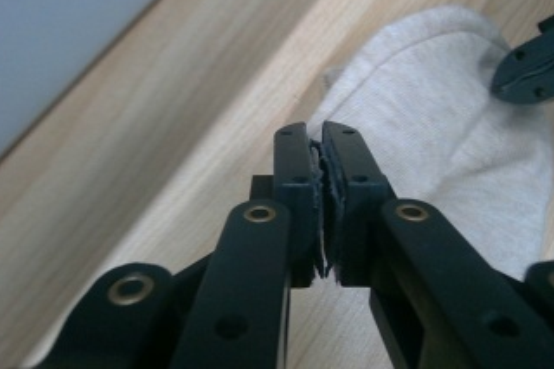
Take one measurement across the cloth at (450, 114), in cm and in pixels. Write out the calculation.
True size ≈ 7.1 cm
Opposite edges: (361, 50), (550, 187)
Apparent size = √((550 - 361)² + (187 - 50)²) = 233 px
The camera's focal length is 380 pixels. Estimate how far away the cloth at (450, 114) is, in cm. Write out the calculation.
Distance = focal length · true size / apparent size = 380 · 7.1 / 233 = 11.6 cm
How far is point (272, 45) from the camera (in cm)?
13.8
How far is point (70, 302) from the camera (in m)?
0.109
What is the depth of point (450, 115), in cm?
10.8
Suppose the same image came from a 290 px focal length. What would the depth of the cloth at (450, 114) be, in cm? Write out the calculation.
Distance = focal length · true size / apparent size = 290 · 7.1 / 233 = 8.8 cm
